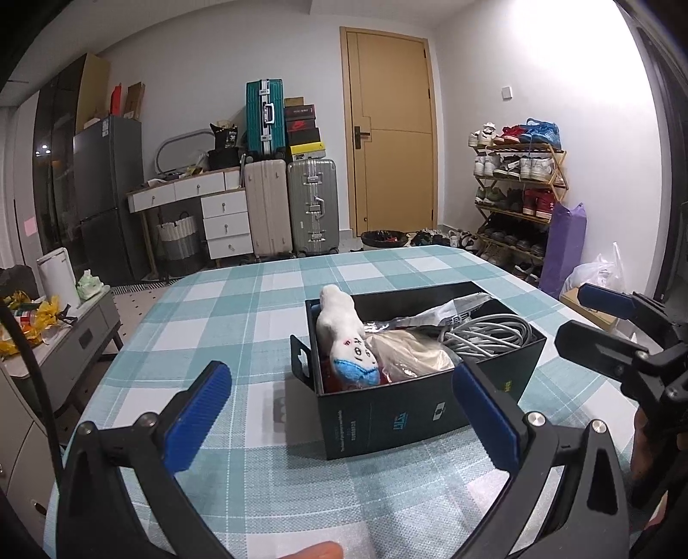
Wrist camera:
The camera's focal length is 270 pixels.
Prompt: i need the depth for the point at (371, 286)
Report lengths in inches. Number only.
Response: 17.3

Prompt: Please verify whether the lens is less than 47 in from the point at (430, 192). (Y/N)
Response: N.

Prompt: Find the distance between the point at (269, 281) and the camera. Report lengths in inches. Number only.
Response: 18.6

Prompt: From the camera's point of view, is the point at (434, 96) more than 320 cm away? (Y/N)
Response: N.

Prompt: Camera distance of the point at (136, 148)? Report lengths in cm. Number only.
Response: 154.4

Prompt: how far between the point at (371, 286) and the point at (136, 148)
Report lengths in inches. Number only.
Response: 97.5

